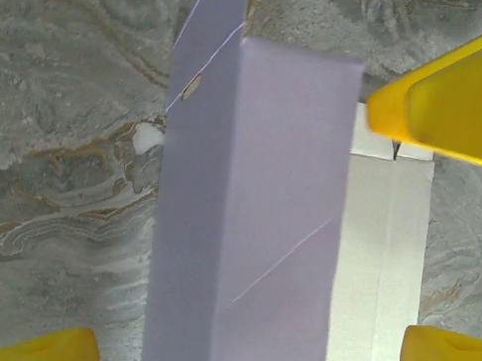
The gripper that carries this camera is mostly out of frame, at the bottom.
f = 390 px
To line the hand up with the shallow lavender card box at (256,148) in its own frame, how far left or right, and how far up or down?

Go 2 millimeters to the right and 38 millimeters up.

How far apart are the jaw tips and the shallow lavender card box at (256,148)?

I estimate 54 millimeters.

